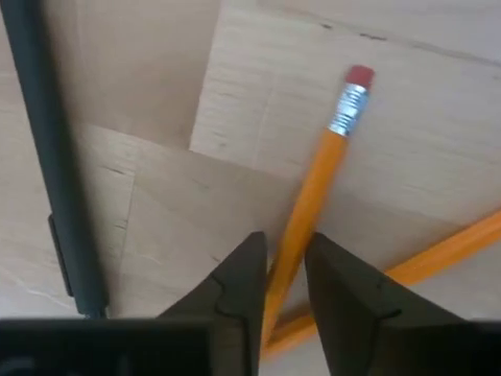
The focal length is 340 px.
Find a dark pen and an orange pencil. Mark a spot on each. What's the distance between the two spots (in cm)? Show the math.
Dark pen: at (49, 166), depth ≈ 10.3 cm
Orange pencil: at (314, 198), depth ≈ 9.7 cm
Gap in the image plane ≈ 8.0 cm
Depth gap = 10.3 − 9.7 = 0.6 cm
Distance = √(gap in the image plane² + depth gap²) = √(8.0² + 0.6²) = 8.0 cm
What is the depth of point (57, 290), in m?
0.115
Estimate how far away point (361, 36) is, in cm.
9.0
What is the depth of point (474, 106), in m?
0.090
